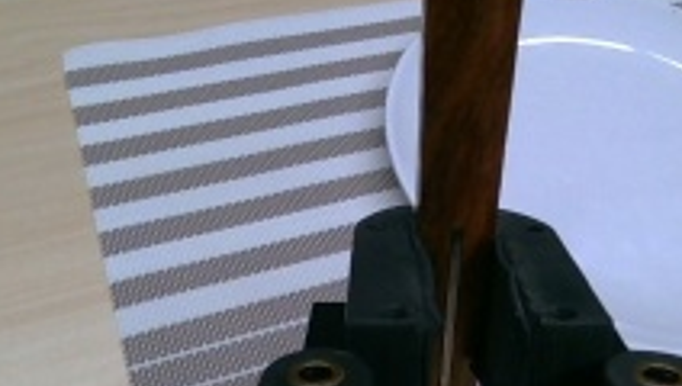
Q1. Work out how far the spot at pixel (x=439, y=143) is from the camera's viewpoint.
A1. 3.4 inches from the camera.

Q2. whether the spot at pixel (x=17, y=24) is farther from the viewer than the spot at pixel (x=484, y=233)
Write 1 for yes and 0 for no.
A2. 1

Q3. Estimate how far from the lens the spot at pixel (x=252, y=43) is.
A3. It's 13.1 inches away.

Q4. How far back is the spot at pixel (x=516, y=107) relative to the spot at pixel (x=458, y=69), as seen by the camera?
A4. By about 8.9 inches.

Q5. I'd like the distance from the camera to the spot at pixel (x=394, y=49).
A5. 13.2 inches from the camera.

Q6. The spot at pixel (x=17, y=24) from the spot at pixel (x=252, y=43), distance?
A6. It's about 4.2 inches.

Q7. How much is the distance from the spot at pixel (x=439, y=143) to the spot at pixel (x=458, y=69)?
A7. 0.4 inches

